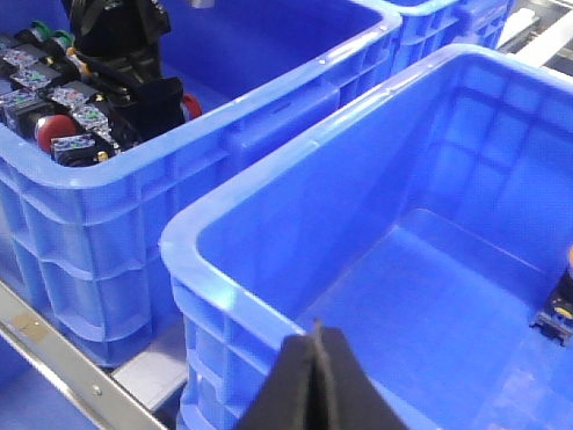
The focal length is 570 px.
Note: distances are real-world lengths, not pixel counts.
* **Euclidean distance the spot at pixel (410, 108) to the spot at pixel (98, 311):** 24.8 cm.
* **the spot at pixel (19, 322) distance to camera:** 38.9 cm.
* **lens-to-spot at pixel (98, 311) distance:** 34.6 cm.
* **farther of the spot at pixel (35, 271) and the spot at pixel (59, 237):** The spot at pixel (35, 271).
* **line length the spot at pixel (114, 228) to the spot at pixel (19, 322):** 13.3 cm.
